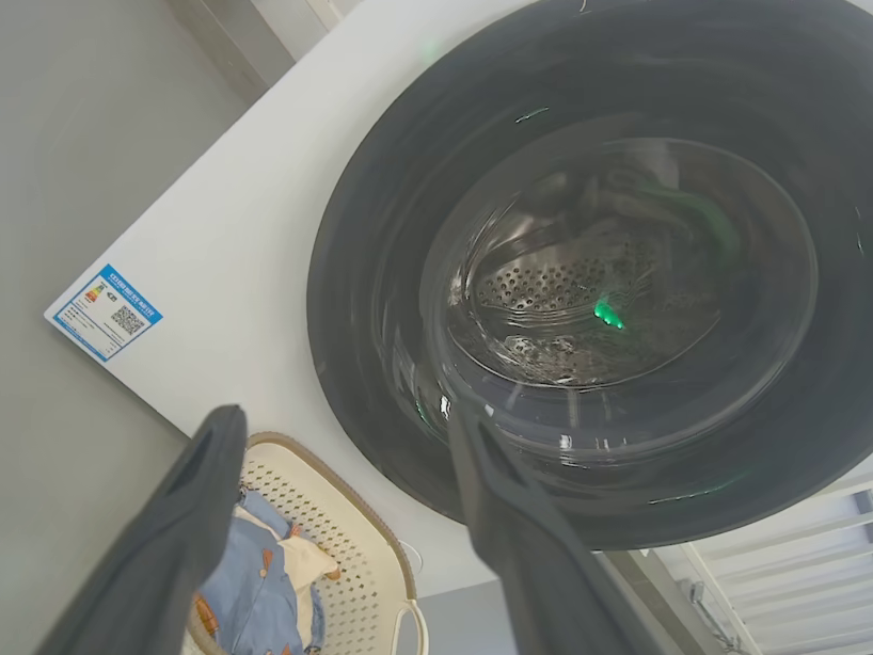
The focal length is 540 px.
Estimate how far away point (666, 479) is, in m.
0.48
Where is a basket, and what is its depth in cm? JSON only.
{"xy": [368, 600], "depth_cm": 60.8}
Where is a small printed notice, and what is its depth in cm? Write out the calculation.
Position in the image: (108, 315)
Opposite edges: (79, 289), (131, 340)
Apparent span = √((131 − 79)² + (340 − 289)²) = 73 px
Physical span ≈ 6.7 cm
Depth = focal length × physical span / apparent span = 540 × 6.7 / 73 = 49.6 cm
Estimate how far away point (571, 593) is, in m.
0.07
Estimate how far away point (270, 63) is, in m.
0.98
